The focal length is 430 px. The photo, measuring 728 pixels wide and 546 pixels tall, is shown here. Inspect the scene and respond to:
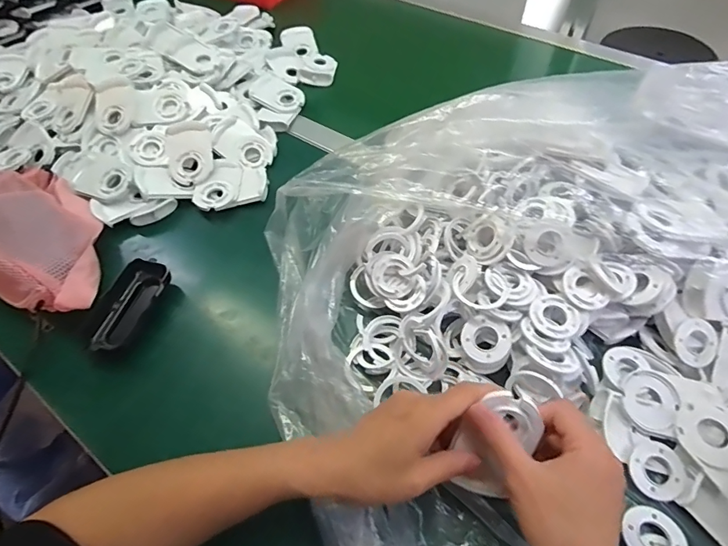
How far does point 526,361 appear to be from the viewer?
384 mm

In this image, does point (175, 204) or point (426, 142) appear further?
point (175, 204)

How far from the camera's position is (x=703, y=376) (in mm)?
399

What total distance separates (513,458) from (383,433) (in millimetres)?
89

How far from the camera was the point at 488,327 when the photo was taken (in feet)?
1.366

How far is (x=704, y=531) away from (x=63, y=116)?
2.844ft

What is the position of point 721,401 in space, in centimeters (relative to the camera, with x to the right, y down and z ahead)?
(31.2, 11.2, 37.7)

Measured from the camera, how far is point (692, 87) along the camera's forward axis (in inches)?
15.88

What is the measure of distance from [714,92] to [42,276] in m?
0.659

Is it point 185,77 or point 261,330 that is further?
point 185,77

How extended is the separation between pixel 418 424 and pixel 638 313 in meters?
0.266

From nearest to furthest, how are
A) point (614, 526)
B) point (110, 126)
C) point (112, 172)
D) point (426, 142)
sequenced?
point (614, 526)
point (426, 142)
point (112, 172)
point (110, 126)

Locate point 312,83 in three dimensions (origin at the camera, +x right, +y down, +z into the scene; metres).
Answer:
(-0.086, -0.313, 0.718)

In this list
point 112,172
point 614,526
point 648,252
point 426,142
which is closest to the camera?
point 614,526

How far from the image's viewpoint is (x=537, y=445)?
31.8cm

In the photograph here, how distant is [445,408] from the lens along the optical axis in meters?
0.303

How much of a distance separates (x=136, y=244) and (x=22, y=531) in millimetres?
320

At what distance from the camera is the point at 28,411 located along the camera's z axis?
3.008 ft

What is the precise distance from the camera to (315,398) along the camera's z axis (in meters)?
0.381

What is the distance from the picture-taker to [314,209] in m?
0.498

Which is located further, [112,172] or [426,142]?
[112,172]

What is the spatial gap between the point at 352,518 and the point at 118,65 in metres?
0.692

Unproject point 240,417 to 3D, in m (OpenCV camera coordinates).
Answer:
(-0.115, 0.135, 0.404)
